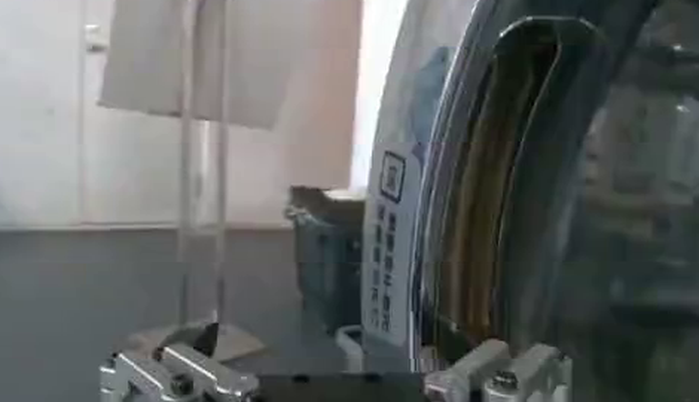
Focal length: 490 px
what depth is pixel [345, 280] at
~1.583m

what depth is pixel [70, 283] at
~1.872m

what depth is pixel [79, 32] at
~2.713m

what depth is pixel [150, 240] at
~2.887m

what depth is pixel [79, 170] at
~2.786m

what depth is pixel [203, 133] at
~2.963m

